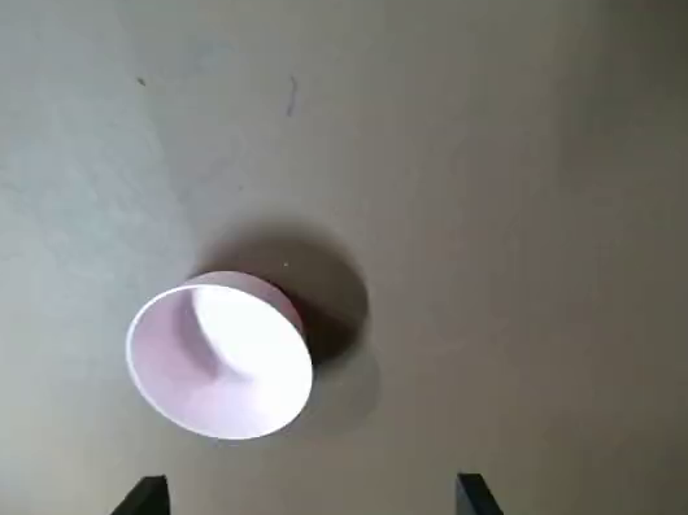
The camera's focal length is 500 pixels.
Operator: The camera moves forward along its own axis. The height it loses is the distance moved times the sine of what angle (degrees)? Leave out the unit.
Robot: 66
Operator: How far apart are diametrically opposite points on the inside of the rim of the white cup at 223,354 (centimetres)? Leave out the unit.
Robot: 10.8
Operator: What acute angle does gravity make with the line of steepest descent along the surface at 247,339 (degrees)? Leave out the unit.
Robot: 88
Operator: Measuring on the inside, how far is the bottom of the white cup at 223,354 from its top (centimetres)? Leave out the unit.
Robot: 4.5
